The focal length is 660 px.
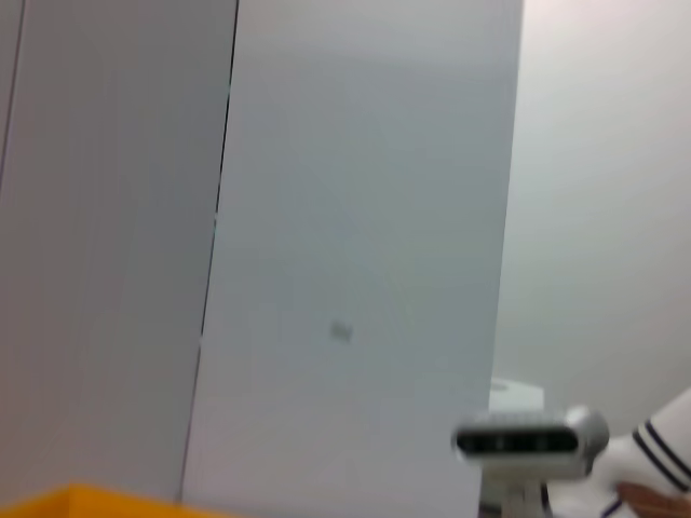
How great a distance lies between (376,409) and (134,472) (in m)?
0.31

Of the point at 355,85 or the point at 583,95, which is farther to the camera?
the point at 583,95

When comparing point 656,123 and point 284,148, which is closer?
point 284,148

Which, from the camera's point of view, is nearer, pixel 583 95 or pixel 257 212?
pixel 257 212

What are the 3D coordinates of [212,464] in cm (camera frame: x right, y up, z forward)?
(-17.2, -27.8, 90.5)

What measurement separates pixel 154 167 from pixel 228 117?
0.21 m

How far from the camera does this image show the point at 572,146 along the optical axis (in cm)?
275.7

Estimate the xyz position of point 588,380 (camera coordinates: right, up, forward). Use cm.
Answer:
(110.4, -52.3, 292.3)

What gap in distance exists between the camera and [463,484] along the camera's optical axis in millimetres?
853

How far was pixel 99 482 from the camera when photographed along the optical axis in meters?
0.71

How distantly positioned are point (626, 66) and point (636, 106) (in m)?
0.18

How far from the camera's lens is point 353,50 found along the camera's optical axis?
927mm

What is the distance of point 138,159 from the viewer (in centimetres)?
74.1

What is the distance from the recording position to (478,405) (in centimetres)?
85.8

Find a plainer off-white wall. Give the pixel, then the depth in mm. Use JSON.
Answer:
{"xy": [606, 183], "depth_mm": 2769}

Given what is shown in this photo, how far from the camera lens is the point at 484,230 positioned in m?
0.88

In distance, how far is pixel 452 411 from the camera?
33.94 inches

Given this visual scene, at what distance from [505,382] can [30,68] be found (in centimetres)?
270.3
